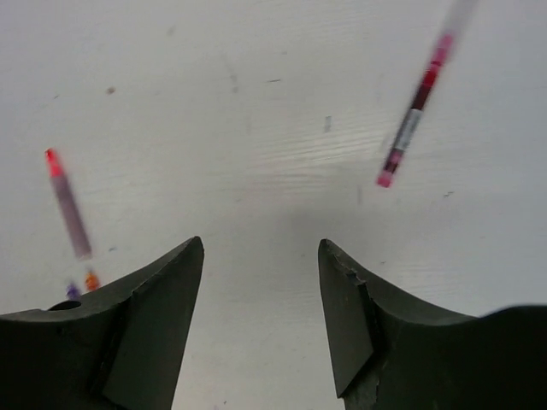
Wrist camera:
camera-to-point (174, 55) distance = 27.4 cm
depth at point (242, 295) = 28.5 cm
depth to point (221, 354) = 29.4 cm
